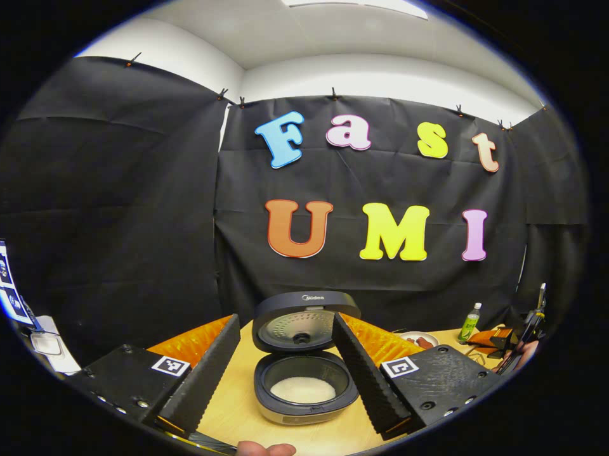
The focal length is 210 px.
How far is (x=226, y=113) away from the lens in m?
0.983

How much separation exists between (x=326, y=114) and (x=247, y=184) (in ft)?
1.947

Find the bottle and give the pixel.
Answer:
(469,322)

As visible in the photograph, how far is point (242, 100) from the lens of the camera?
0.981 metres

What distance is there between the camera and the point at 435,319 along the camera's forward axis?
725mm

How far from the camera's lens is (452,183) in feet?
2.547

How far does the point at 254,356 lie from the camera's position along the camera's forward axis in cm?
54.4

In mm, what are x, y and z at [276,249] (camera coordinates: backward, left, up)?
(-951, 134, -115)

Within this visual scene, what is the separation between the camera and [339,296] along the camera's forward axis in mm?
345

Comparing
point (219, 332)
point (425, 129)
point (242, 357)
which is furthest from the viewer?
point (425, 129)

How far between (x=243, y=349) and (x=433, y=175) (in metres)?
1.168

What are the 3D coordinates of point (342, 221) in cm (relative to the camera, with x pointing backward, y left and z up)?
(-90.6, -17.1, 3.4)

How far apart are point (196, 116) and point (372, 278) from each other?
1.259 meters

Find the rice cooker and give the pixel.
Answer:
(304,405)

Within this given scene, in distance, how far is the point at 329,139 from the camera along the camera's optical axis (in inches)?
35.54

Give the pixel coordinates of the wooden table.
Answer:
[235,411]

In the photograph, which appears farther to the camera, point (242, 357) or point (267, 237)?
point (267, 237)

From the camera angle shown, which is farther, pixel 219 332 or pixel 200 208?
pixel 200 208

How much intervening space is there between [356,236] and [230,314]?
0.814m

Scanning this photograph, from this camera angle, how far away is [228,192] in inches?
38.59
